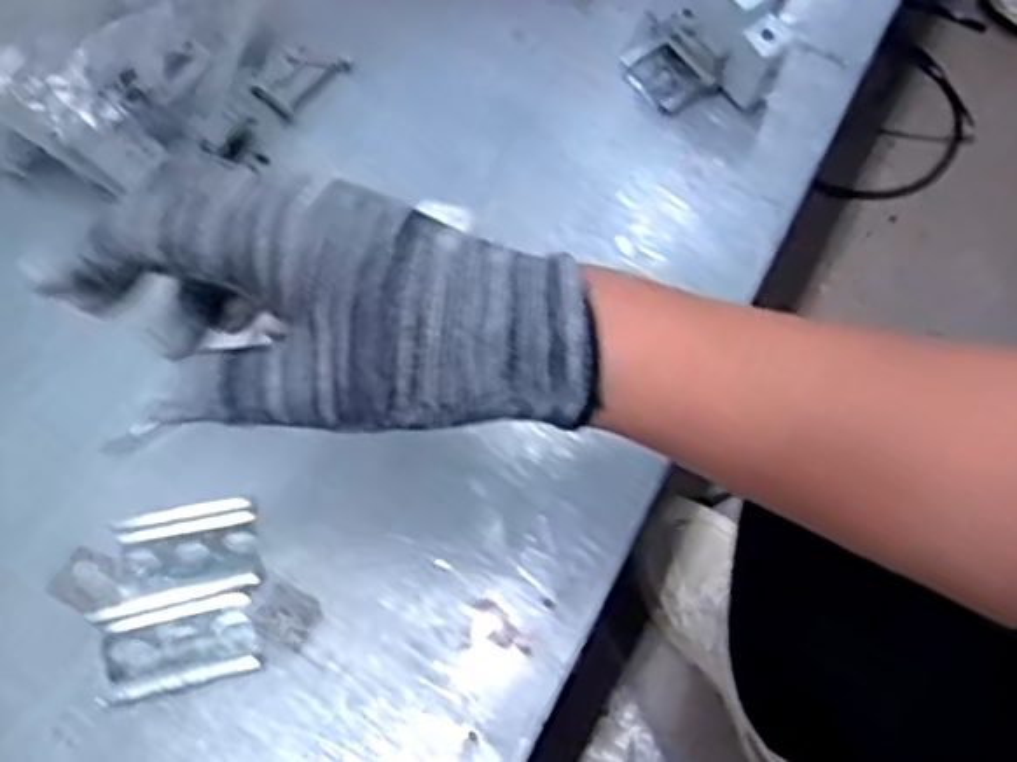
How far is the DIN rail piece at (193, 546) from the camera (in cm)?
42.5
